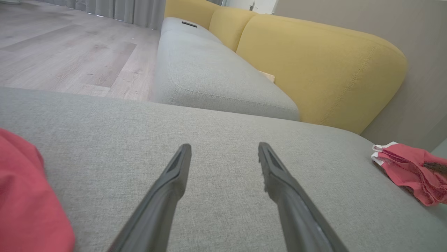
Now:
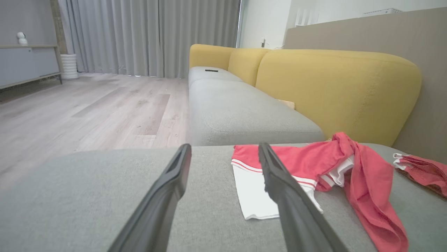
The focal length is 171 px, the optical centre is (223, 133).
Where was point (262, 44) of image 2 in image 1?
[251, 8]
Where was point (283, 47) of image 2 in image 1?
[273, 14]
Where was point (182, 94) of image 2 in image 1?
[151, 47]
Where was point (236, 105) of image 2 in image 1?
[212, 64]
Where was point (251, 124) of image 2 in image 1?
[226, 88]
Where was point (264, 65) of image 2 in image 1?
[249, 30]
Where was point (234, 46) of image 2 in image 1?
[219, 3]
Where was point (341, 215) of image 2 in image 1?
[324, 211]
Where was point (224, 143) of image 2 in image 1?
[189, 105]
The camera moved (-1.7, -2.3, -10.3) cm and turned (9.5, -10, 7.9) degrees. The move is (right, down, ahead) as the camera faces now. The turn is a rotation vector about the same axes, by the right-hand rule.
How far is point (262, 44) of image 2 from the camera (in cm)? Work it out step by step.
Same point in image 1: (251, 8)
Lens distortion: small
With the camera's turn undone = (251, 8) rotated by (-9.5, 10, -7.9) degrees = (264, 39)
Shift in y = 39 - 44 = -5 px, too small to triangulate
Estimated depth ≈ 224.1 cm
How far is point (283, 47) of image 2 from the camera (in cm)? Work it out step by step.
Same point in image 1: (273, 14)
Lens distortion: small
With the camera's turn undone = (273, 14) rotated by (-9.5, 10, -7.9) degrees = (286, 40)
Shift in y = 40 - 47 = -7 px, too small to triangulate
Estimated depth ≈ 178.6 cm
